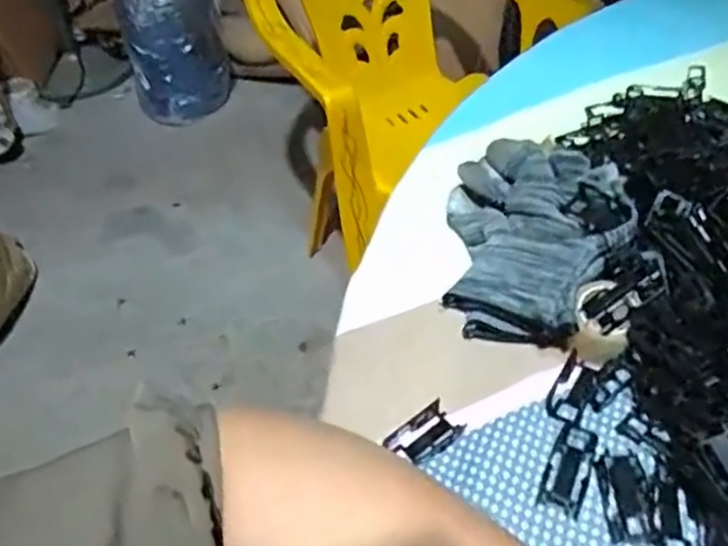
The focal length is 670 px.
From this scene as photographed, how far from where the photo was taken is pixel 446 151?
50.7cm

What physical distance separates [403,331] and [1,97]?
90.21 inches

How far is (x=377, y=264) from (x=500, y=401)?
0.140 m

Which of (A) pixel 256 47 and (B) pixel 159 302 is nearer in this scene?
(B) pixel 159 302

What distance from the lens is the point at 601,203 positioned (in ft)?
1.243

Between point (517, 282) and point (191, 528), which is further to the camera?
point (517, 282)

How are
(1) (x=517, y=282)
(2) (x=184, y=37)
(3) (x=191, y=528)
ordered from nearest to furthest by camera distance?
1. (3) (x=191, y=528)
2. (1) (x=517, y=282)
3. (2) (x=184, y=37)

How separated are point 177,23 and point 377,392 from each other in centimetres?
195.8

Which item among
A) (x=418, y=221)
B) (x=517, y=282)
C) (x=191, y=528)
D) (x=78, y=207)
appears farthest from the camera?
(x=78, y=207)

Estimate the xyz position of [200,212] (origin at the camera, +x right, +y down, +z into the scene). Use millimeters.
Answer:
(-449, -166, 1823)

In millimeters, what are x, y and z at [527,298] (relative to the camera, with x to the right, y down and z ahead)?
(86, 13, 348)

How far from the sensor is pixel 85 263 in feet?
6.012

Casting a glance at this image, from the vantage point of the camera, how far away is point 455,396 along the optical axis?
0.341m

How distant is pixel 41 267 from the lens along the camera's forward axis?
5.923 feet

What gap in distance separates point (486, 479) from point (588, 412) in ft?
0.205

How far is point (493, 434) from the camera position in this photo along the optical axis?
1.041ft

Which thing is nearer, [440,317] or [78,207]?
[440,317]

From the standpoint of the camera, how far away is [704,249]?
0.337 meters

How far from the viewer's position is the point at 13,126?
2181 mm

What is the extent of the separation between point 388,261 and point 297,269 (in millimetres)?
1244

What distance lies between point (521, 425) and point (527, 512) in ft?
0.141

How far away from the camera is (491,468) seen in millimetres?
306

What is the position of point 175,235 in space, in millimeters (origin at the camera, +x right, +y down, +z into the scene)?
(-519, -102, 1834)
